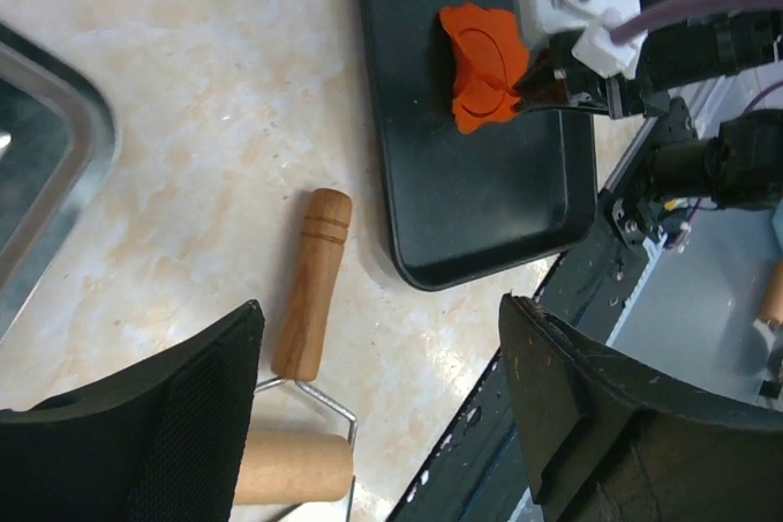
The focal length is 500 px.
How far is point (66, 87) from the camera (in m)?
0.235
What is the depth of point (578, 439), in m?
0.092
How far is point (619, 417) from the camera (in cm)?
7.6
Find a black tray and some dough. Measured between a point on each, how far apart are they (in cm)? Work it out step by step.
Black tray: at (468, 199), depth ≈ 40.4 cm
Dough: at (480, 66), depth ≈ 39.6 cm
Gap in the image plane ≈ 10.5 cm
Depth gap = 40.4 − 39.6 = 0.8 cm
Distance = √(gap in the image plane² + depth gap²) = √(10.5² + 0.8²) = 10.5 cm
